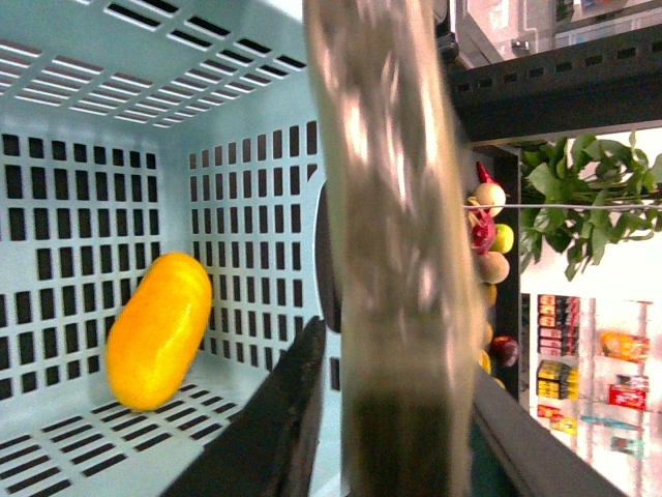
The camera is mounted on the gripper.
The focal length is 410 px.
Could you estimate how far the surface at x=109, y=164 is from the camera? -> Around 31.2 cm.
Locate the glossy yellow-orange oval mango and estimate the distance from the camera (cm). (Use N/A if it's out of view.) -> x=158, y=329, 29.1 cm
